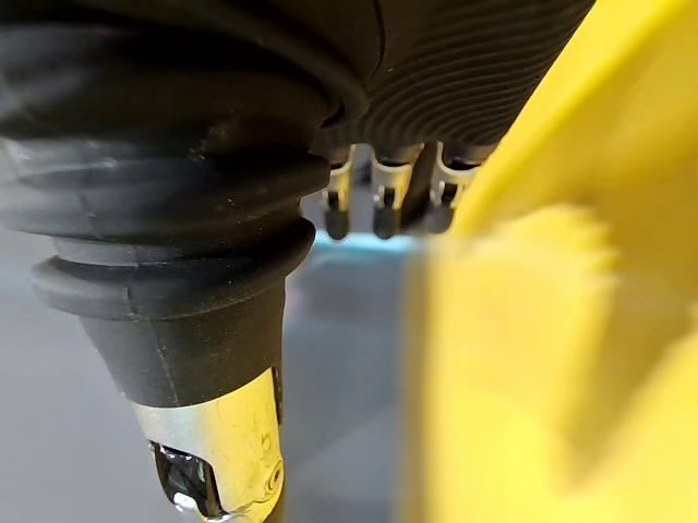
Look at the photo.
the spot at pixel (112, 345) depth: 6.4 centimetres
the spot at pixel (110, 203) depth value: 4.9 centimetres
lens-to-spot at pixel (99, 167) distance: 4.8 centimetres
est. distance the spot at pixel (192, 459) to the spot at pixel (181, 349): 3.4 centimetres
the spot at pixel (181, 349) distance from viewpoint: 6.5 centimetres
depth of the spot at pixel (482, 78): 6.7 centimetres
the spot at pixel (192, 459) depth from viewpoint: 8.1 centimetres
